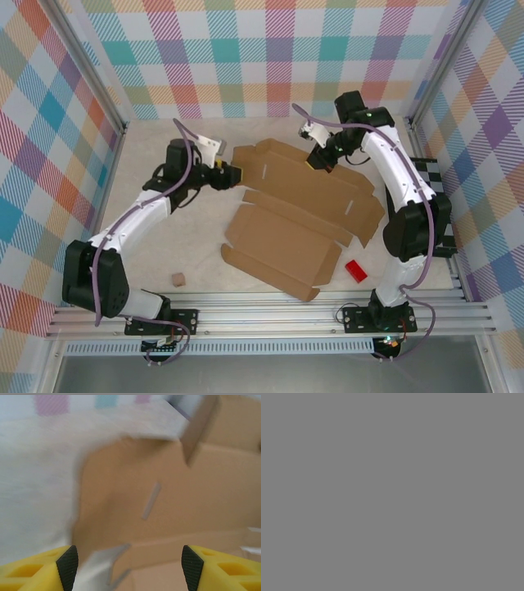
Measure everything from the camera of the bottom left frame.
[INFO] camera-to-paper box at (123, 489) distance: 16.9 centimeters
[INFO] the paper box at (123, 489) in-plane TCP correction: Left by 0.6 centimeters and up by 0.2 centimeters
